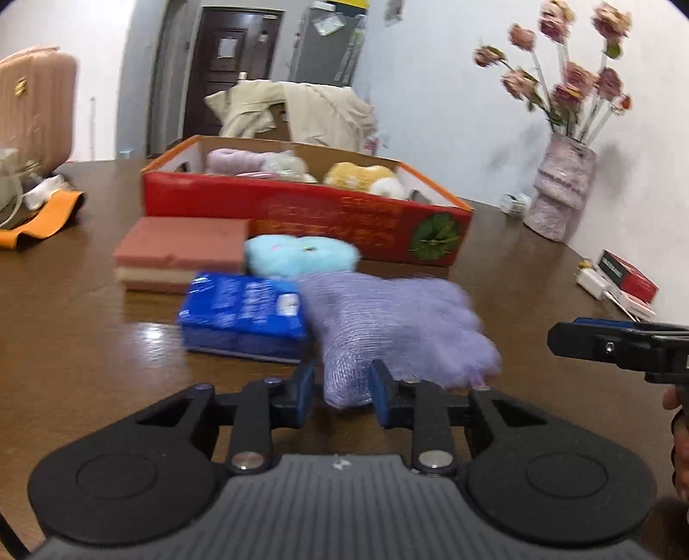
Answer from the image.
The range from the camera to the purple knit pouch at (396, 328) is 16.8 cm.
The Euclidean distance from the purple knit pouch at (396, 328) to the spot at (441, 83) measures 145.6 cm.
From where the picture was taken, the spot at (268, 347) is about 17.9 cm away.
The spot at (586, 160) sits 50.7 cm from the camera.
The range from the camera to the spot at (192, 88) is 350.6 cm.
Weighing the spot at (282, 157) against the spot at (157, 52) for camera distance, the nearer is the spot at (282, 157).
Of the spot at (316, 321) and the spot at (441, 83), the more remote from the camera is the spot at (441, 83).
Going straight from the spot at (316, 321) to the spot at (192, 88) covers 482.3 cm.
